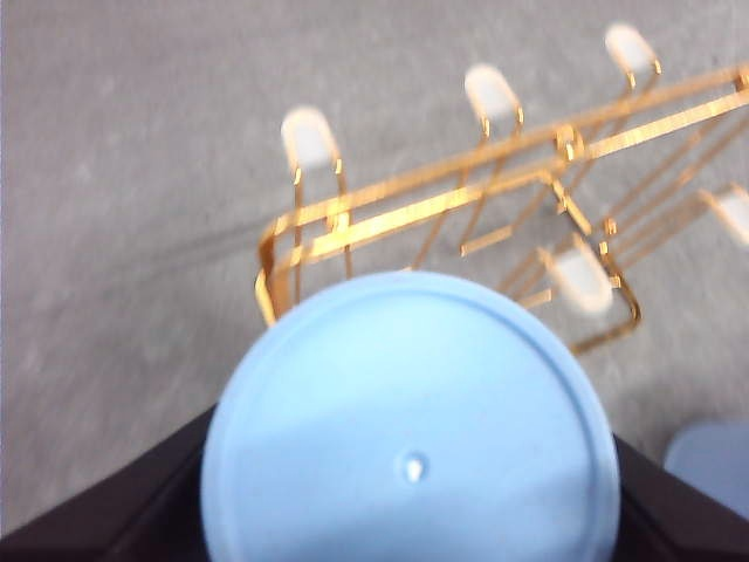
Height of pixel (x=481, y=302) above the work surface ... 9.9 in.
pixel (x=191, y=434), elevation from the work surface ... 9.2 in.
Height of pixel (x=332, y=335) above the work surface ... 9.8 in.
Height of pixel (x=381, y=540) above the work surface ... 9.7 in.
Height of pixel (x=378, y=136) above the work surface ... 0.0 in.
